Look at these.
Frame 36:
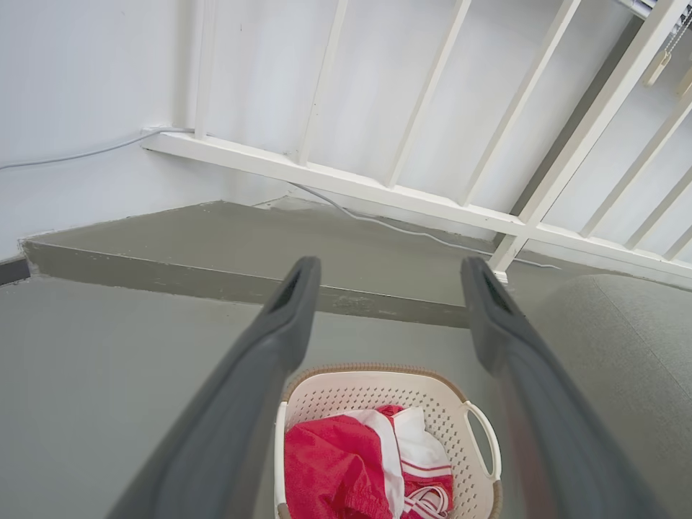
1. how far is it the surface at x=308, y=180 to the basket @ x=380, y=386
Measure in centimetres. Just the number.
42.2
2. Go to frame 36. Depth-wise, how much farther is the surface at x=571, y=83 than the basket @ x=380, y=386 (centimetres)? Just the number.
27.6
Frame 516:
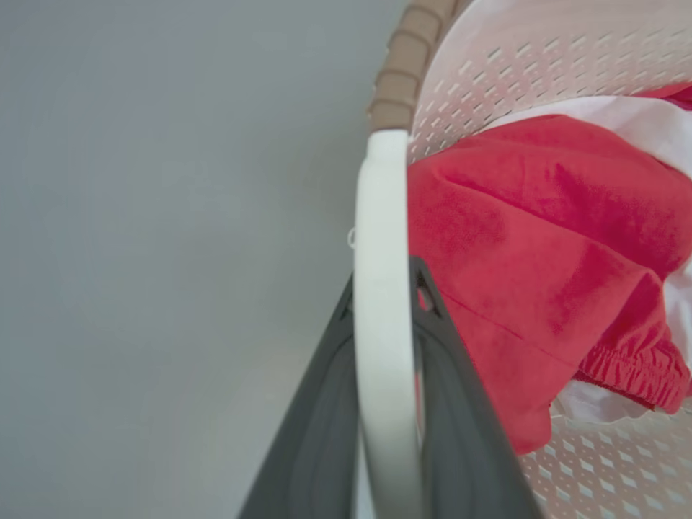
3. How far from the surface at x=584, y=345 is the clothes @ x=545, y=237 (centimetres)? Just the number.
4.9
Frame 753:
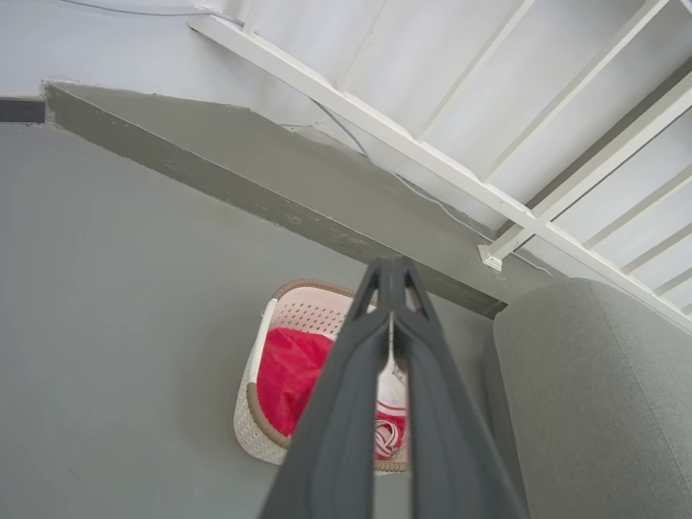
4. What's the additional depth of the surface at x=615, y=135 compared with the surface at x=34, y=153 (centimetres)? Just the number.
31.2
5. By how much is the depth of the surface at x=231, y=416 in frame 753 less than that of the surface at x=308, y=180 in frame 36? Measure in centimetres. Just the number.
23.6
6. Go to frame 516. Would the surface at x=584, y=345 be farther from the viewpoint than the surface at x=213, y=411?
no
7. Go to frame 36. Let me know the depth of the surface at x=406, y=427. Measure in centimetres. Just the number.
56.8
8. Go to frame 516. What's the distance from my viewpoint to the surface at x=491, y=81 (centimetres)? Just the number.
15.2
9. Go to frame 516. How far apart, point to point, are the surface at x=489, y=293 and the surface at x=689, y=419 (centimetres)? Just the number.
18.0
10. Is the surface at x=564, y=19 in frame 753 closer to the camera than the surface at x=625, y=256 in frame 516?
no
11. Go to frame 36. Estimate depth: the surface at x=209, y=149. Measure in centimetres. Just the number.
67.6
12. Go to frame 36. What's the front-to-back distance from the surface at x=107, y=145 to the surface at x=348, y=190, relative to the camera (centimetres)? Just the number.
13.8
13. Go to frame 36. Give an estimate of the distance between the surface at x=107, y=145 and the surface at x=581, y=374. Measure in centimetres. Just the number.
87.5
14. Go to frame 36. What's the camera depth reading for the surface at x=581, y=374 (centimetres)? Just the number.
54.0
